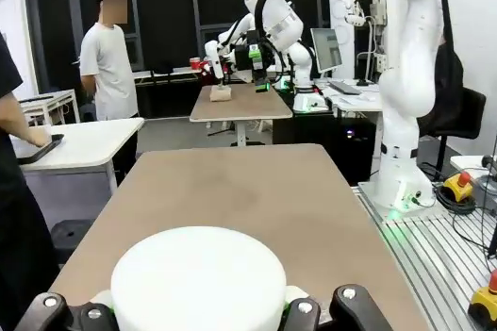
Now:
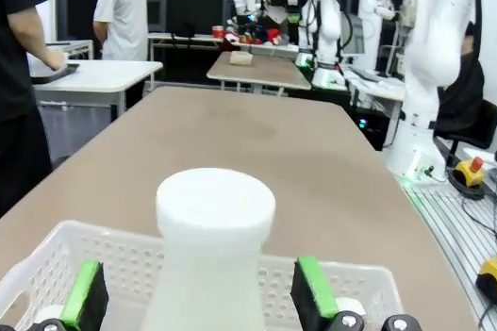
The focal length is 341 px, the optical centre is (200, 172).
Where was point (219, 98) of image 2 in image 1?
[205, 158]
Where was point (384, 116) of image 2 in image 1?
[370, 122]
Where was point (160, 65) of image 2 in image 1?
[142, 121]
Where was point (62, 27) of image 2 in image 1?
[43, 79]
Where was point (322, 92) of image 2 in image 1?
[304, 118]
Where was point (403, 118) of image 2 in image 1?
[384, 150]
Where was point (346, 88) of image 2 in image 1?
[328, 108]
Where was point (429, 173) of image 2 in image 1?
[417, 200]
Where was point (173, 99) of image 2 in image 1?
[157, 169]
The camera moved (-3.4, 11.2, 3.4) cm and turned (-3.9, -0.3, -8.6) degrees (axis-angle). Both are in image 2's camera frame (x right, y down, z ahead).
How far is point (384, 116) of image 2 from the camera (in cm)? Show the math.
Same point in image 1: (370, 122)
Lens distortion: too large to triangulate
Depth ≈ 259.7 cm
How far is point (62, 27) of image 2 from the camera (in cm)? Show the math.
Same point in image 1: (43, 79)
Lens distortion: too large to triangulate
Depth ≈ 480.1 cm
